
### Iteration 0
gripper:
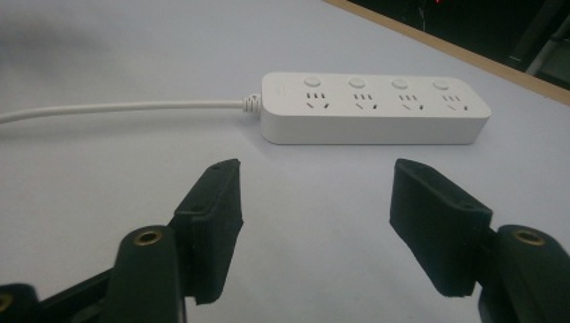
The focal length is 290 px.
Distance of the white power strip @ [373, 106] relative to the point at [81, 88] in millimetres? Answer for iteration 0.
276

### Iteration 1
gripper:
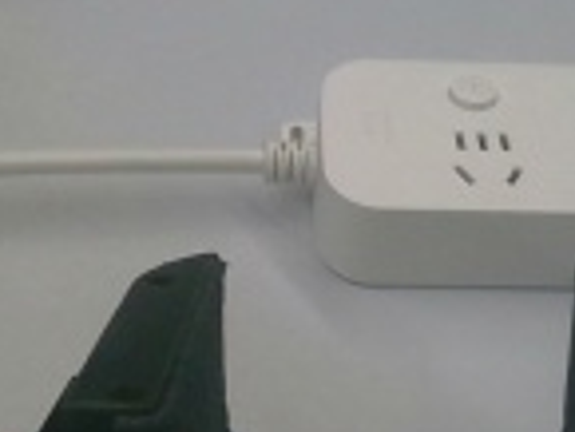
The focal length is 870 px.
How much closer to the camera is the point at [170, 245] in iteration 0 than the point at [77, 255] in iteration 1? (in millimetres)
188

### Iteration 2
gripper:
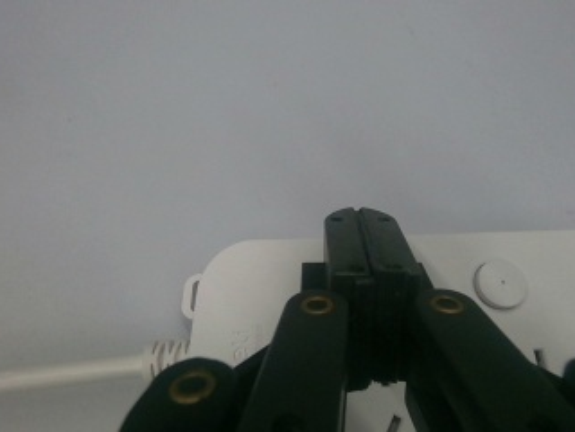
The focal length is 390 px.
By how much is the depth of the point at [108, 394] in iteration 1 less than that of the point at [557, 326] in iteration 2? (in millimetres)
30
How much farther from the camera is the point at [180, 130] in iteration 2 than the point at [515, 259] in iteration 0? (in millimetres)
125

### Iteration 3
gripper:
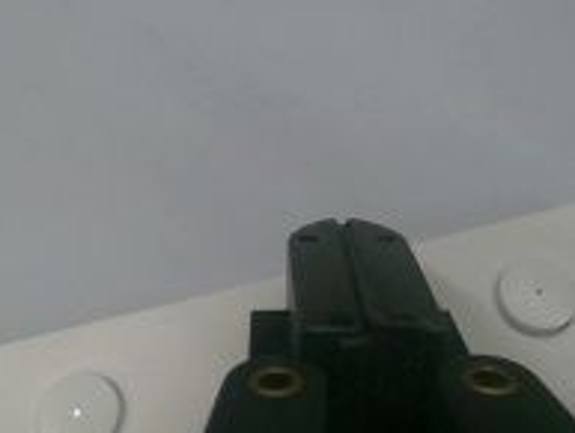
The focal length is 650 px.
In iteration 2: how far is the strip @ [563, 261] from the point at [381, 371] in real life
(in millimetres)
74
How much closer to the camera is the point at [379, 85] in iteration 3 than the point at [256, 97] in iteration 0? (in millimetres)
72
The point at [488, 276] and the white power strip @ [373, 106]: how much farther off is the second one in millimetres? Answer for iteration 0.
177
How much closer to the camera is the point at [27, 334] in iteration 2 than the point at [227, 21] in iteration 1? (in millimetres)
195
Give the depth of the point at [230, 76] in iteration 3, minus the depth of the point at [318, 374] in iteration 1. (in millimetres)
-35
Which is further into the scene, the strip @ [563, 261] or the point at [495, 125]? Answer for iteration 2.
point at [495, 125]
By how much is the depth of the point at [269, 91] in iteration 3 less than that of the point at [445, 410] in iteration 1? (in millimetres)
31
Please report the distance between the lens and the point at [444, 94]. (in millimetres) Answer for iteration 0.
267
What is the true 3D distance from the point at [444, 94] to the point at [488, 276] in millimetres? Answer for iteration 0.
241
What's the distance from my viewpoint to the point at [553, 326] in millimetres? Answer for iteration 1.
238
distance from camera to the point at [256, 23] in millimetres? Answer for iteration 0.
426
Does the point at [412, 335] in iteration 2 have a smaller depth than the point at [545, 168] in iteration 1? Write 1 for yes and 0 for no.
1
